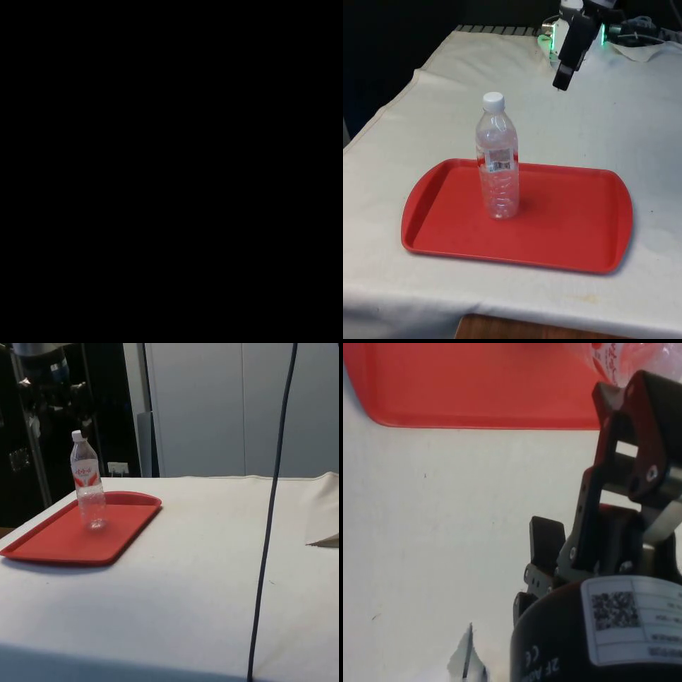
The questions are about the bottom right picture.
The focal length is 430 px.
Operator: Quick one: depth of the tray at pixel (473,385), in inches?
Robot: 18.1 in
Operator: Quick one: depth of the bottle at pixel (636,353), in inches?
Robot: 12.1 in
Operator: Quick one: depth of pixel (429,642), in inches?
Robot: 27.6 in
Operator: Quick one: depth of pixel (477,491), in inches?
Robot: 21.6 in
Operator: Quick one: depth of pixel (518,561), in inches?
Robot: 25.7 in
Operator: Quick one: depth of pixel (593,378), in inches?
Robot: 19.7 in
